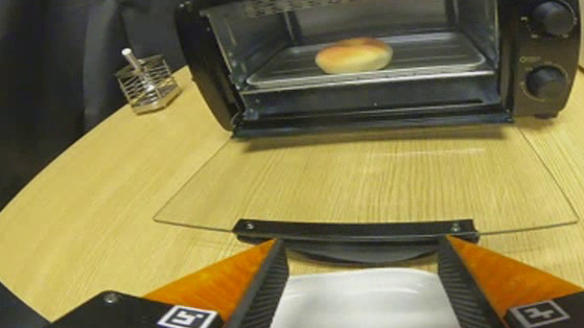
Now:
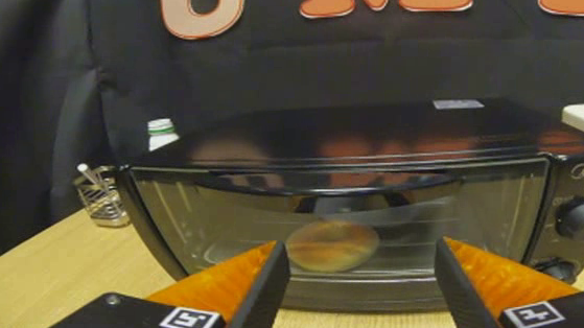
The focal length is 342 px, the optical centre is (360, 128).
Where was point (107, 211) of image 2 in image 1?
[148, 98]
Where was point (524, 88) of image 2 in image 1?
out of view
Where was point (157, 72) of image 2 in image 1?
out of view
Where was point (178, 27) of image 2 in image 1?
out of view
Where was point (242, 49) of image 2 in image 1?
out of view
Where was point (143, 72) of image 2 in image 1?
out of view
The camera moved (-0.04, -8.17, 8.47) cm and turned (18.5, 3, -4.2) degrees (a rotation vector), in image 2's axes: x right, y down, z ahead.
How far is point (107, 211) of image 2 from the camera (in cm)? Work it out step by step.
In image 1: (148, 98)
Lens distortion: too large to triangulate
Depth ~ 43.0 cm
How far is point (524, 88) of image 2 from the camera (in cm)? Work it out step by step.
In image 1: out of view, so can't triangulate
Depth ~ 73.8 cm
